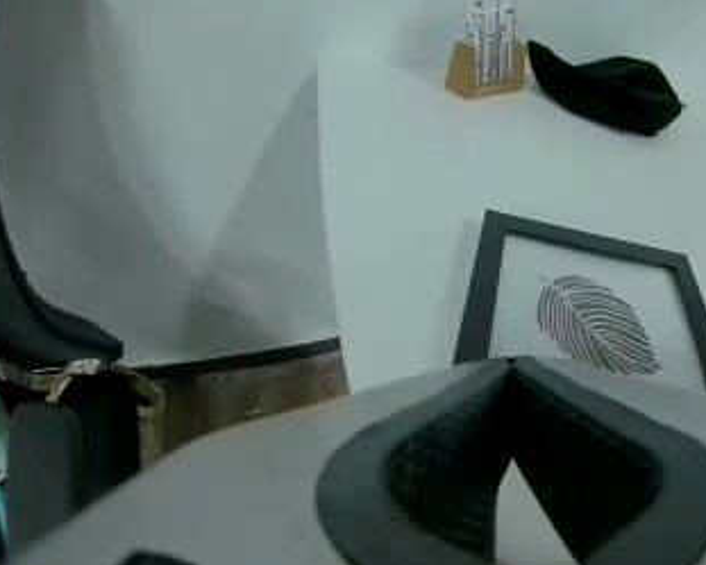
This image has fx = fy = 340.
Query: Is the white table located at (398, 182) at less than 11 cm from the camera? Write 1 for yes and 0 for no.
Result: 0
